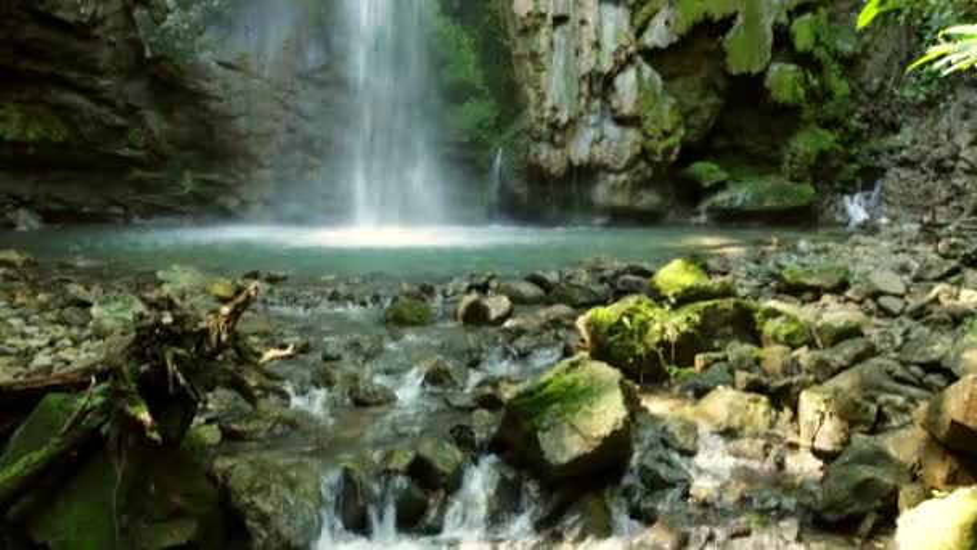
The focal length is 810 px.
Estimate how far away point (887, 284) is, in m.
8.039
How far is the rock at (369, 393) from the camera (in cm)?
584.8
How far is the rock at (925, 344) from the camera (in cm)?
585.9
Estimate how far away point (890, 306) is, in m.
7.602
